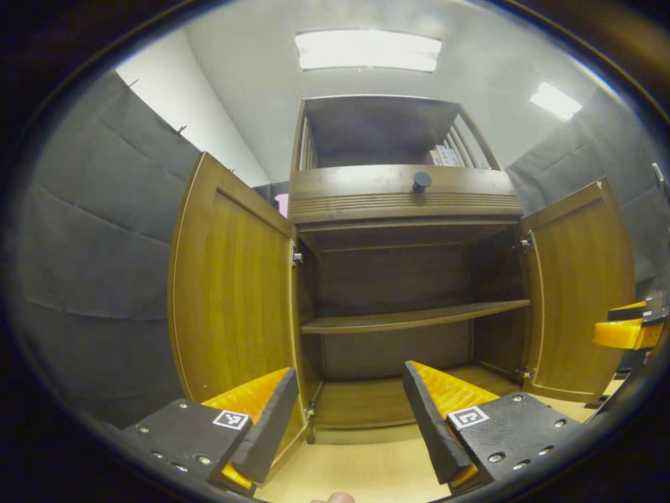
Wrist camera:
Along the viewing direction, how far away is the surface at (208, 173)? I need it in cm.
20 cm.
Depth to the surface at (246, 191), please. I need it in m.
0.28 m.
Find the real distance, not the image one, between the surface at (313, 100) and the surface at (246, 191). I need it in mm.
532 mm.
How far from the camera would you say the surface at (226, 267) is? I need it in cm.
23 cm.
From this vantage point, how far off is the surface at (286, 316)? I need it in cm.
37 cm.
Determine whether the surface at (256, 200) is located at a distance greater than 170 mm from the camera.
Yes.
